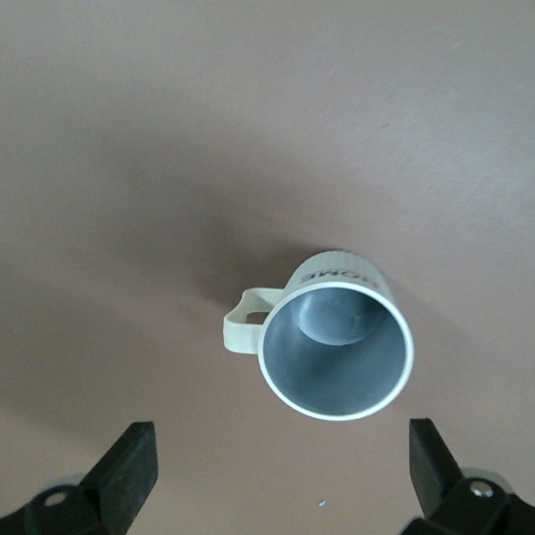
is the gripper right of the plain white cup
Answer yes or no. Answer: no
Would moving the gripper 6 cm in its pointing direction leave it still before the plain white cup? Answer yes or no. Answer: yes
